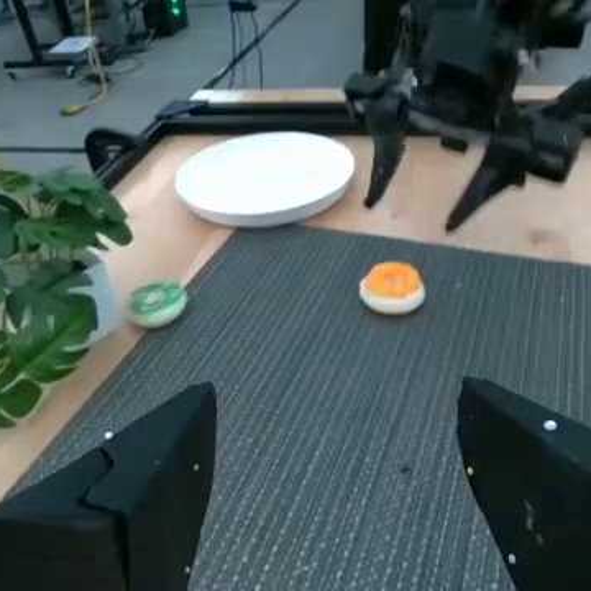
<question>Measured from the gripper fingertips, where does the small green donut sit? Use mm and the camera axes x right, y down, z forward, and give x, y, z.</question>
<answer>(-112, -18, 319)</answer>
<question>vector from the fingertips to the potted plant, camera axes (x right, y down, z forward), in mm?</question>
<answer>(-186, -22, 220)</answer>
